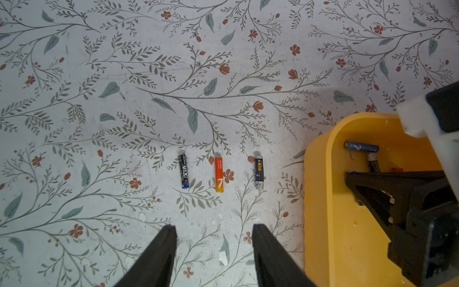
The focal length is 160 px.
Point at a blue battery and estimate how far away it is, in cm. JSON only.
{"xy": [352, 146], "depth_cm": 22.0}
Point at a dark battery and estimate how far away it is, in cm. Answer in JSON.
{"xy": [182, 157], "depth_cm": 21.5}
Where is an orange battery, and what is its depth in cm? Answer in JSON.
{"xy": [219, 162], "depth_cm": 21.6}
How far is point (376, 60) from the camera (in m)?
0.250
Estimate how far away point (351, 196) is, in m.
0.215
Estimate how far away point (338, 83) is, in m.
0.244
